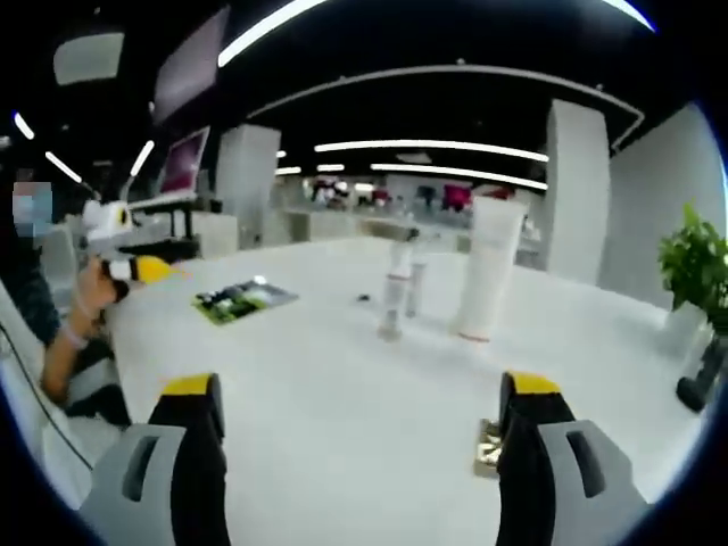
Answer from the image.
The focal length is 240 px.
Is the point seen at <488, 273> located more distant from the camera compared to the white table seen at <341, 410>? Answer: Yes
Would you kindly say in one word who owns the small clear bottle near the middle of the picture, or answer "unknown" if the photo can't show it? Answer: Unknown
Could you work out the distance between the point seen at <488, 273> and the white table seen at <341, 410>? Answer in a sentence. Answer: The actual distance between the point seen at <488, 273> and the white table seen at <341, 410> is close to 19.7 centimeters.
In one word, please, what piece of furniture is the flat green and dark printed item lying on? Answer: Table
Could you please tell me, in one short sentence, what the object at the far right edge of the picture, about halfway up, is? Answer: It is a green leafy plant.
